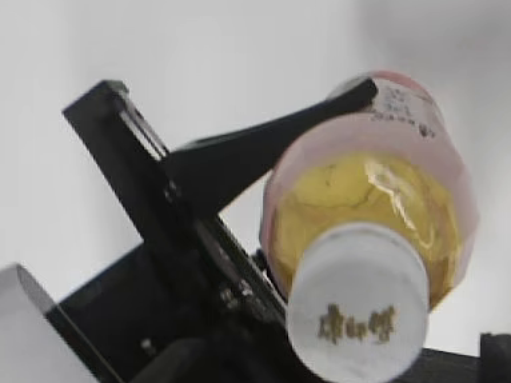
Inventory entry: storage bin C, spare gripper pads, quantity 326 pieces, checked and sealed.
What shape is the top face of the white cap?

It is round, like a disc.

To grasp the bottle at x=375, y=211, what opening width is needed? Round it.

I'd put it at 6 centimeters.

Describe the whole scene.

A black mechanical gripper is next to a container with a white lid, with one of its fingers reaching across the container's side. The container has pale pink and yellow areas, and brownish-gold characters are marked on its lid. The background is a plain, pale surface, and part of a silvery-white object shows at the lower left.

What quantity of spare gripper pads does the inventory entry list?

326 pieces

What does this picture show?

It shows a black gripper beside a pink and yellow bottle with a white cap, against a pale background.

